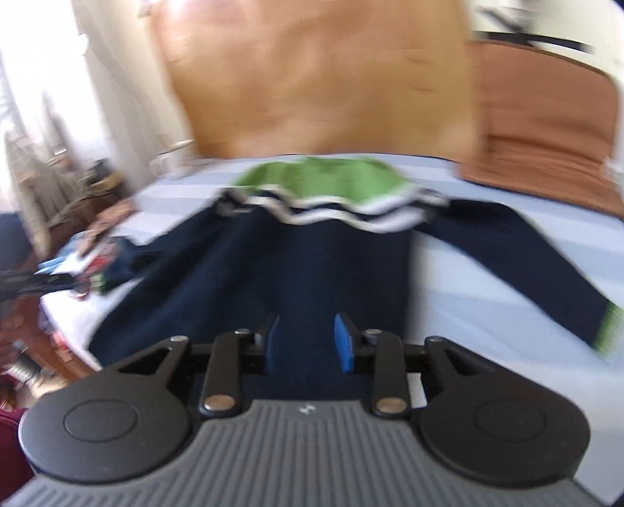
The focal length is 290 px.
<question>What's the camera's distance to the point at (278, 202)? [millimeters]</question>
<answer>Approximately 406mm.</answer>
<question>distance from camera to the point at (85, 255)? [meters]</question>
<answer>Roughly 0.498m.</answer>
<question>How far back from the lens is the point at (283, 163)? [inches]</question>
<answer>I'd say 21.3in.</answer>
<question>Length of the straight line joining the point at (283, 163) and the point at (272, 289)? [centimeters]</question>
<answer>That's roughly 33.3cm.</answer>
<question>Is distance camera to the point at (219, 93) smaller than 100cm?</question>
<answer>Yes</answer>
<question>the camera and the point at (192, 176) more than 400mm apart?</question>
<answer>Yes</answer>
